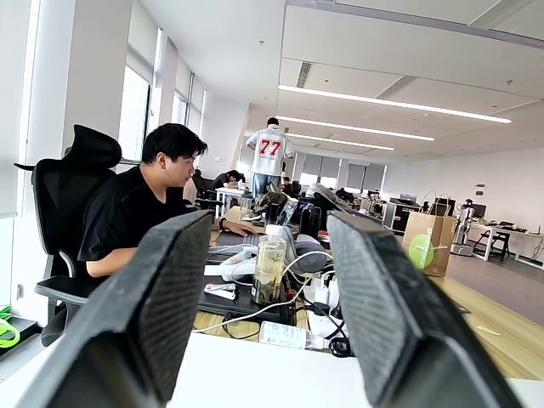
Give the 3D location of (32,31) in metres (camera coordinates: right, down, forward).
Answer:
(-1.173, -0.889, 1.224)

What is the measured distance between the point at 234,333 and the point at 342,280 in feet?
1.668

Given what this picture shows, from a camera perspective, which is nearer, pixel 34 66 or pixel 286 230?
pixel 286 230

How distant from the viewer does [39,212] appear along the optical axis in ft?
2.999

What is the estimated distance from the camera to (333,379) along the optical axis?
1.413 feet

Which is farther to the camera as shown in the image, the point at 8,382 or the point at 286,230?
the point at 286,230

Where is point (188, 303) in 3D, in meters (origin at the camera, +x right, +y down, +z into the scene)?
(-0.025, 0.028, 0.078)

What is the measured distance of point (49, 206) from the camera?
0.937 meters

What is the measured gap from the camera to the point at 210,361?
0.434 m

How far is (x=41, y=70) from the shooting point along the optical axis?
125.3cm

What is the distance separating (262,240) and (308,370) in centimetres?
27.9

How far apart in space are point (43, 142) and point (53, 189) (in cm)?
55.0

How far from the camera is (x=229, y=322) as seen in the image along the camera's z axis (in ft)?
1.813

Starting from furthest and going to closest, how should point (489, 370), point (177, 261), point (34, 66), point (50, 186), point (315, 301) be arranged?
point (34, 66), point (50, 186), point (315, 301), point (177, 261), point (489, 370)

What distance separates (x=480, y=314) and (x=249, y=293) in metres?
0.741

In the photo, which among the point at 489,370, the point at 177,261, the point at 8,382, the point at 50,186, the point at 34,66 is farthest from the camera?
the point at 34,66

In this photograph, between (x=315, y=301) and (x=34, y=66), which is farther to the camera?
(x=34, y=66)

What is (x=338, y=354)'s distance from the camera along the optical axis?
0.490 m

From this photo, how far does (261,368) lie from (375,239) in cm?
45.0

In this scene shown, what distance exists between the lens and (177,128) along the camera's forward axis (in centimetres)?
96.1

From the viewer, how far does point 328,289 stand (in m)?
0.635

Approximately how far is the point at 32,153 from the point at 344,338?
1652 mm

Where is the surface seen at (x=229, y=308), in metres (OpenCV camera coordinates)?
(-0.094, 0.222, 0.587)
